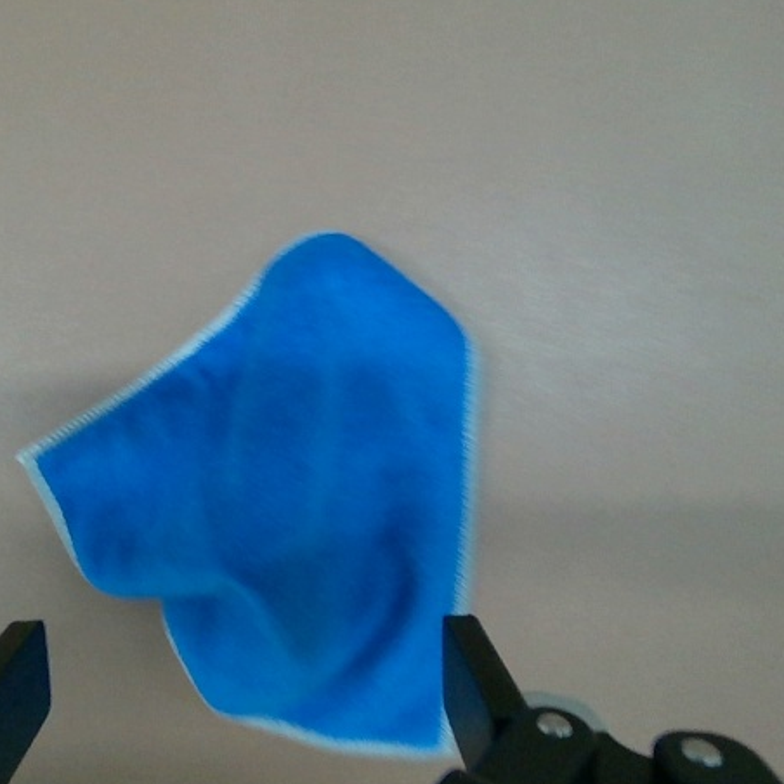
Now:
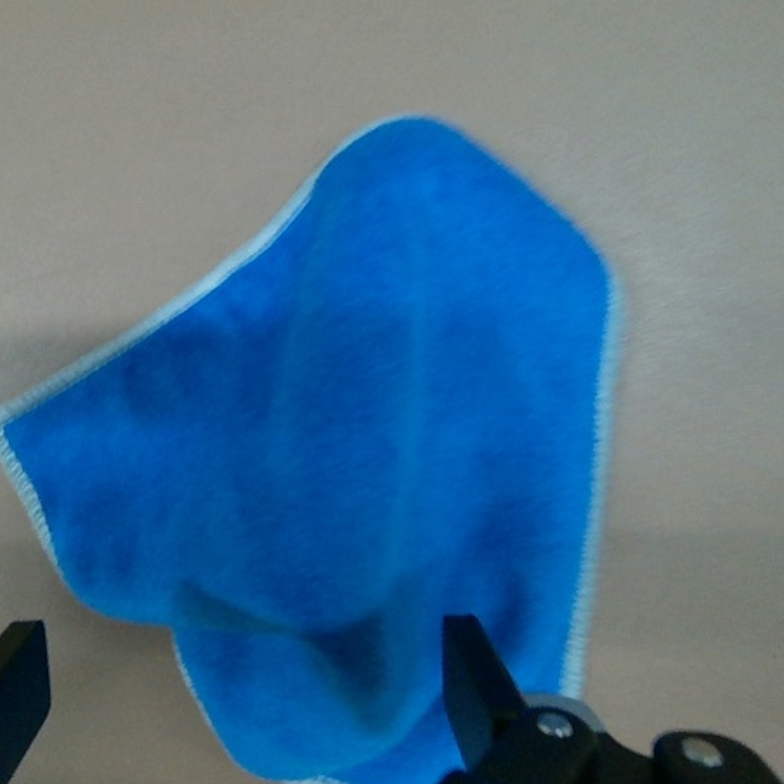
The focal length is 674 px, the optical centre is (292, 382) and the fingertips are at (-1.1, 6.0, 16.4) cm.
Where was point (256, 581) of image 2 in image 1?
[220, 563]
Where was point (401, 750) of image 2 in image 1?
[330, 694]
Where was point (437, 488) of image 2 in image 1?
[349, 497]
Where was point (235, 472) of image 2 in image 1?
[203, 487]
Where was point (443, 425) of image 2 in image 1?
[352, 451]
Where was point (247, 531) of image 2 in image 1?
[213, 529]
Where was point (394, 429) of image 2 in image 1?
[314, 455]
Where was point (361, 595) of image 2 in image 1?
[296, 575]
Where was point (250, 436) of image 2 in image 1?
[214, 461]
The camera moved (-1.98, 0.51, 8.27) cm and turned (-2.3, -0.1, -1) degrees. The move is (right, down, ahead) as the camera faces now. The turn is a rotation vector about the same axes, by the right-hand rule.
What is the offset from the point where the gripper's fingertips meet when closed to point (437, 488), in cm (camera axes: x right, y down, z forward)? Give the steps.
Match in image 1: (349, 497)
Lens distortion: small
With the camera's turn undone = (349, 497) rotated by (2.3, 0.1, 1) degrees = (348, 470)
Shift in x = 348 - 437 = -89 px
Pixels from centre = 348 - 292 = 56 px
Depth = (focal length × move right - pixels from centre × move ahead) / shift = (674 × (-1.98) - 56 × 8.27) / (-89) = (-1334.52 - 463.12) / (-89) = -1797.64 / (-89) = 20.2 cm
Right of the camera = (x - centre x) × depth / focal length = (437 - 292) × 20.2 / 674 = 4.3 cm
Down from the camera = (y - centre y) × depth / focal length = (488 - 382) × 20.2 / 674 = 3.2 cm
From the fingertips = (right, down, depth) - fingertips = (4.3, 3.2, 20.2) - (-1.1, 6.0, 16.4) = (5.4, -2.8, 3.8) cm
Between the fingers? no
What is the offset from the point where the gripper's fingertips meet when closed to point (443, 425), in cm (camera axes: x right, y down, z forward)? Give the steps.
Match in image 1: (352, 451)
Lens distortion: small
With the camera's turn undone = (352, 451) rotated by (2.3, 0.1, 1) degrees = (352, 425)
Shift in x = 352 - 443 = -91 px
Pixels from centre = 352 - 292 = 60 px
Depth = (focal length × move right - pixels from centre × move ahead) / shift = (674 × (-1.98) - 60 × 8.27) / (-91) = (-1334.52 - 496.2) / (-91) = -1830.72 / (-91) = 20.1 cm
Right of the camera = (x - centre x) × depth / focal length = (443 - 292) × 20.1 / 674 = 4.5 cm
Down from the camera = (y - centre y) × depth / focal length = (425 - 382) × 20.1 / 674 = 1.3 cm
From the fingertips = (right, down, depth) - fingertips = (4.5, 1.3, 20.1) - (-1.1, 6.0, 16.4) = (5.6, -4.7, 3.7) cm
Between the fingers? no
